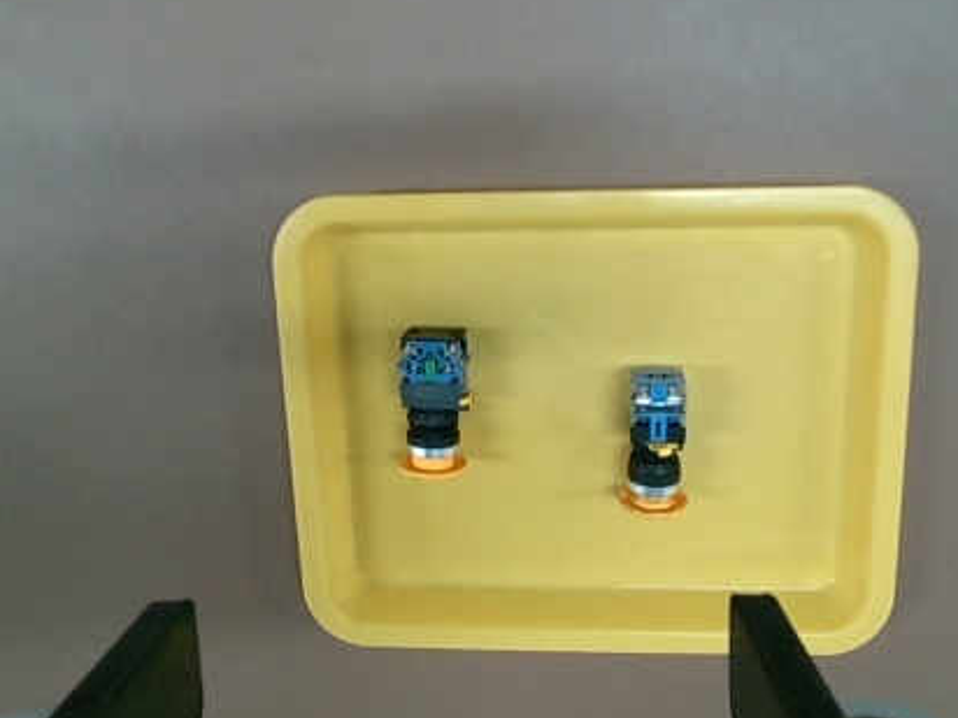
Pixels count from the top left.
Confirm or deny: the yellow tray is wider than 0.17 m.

Yes

